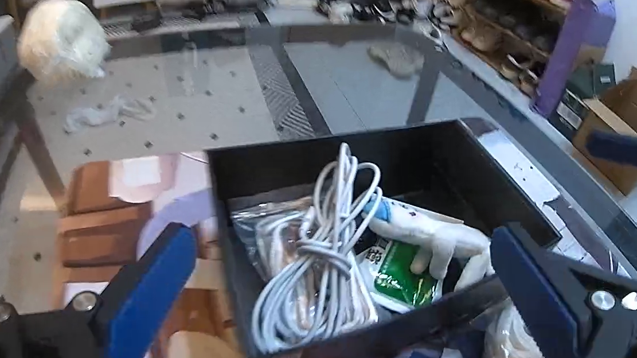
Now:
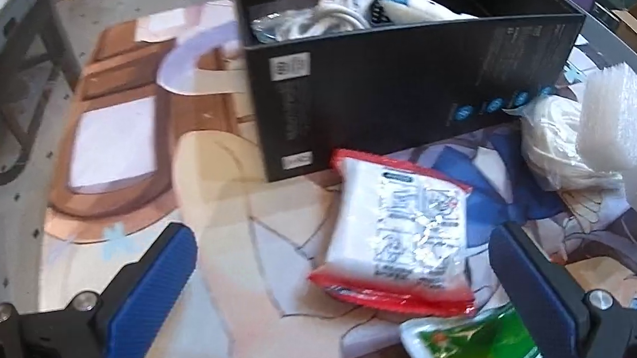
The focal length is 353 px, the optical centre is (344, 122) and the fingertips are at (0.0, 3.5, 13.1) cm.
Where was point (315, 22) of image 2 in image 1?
[299, 257]
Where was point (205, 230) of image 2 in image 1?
out of view
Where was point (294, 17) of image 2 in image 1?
[273, 214]
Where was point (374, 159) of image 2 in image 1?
out of view
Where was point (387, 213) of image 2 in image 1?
out of view
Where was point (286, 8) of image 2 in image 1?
[264, 201]
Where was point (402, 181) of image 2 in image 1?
out of view
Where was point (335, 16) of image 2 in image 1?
[321, 257]
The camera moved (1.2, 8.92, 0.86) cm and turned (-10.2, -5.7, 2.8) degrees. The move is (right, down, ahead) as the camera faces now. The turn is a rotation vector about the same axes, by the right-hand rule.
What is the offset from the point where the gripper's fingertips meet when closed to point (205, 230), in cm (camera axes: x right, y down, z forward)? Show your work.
Match in image 1: out of view, so can't triangulate
Depth ≈ 14.2 cm
Right of the camera ≈ -6.1 cm
Down from the camera ≈ 4.8 cm
From the fingertips = (right, down, depth) − fingertips = (-6.1, 4.8, 14.2) − (0.0, 3.5, 13.1) = (-6.1, 1.3, 1.1) cm
Between the fingers? no
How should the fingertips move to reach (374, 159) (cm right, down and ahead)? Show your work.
Match in image 1: out of view, so can't triangulate
Depth ≈ 15.0 cm
Right of the camera = (x − centre x) × depth ÷ focal length = (374 − 344) × 15.0 ÷ 353 = 1.3 cm
Down from the camera = (y − centre y) × depth ÷ focal length = (159 − 122) × 15.0 ÷ 353 = 1.6 cm
From the fingertips = (right, down, depth) − fingertips = (1.3, 1.6, 15.0) − (0.0, 3.5, 13.1) = (1.3, -1.9, 1.9) cm
Between the fingers? no
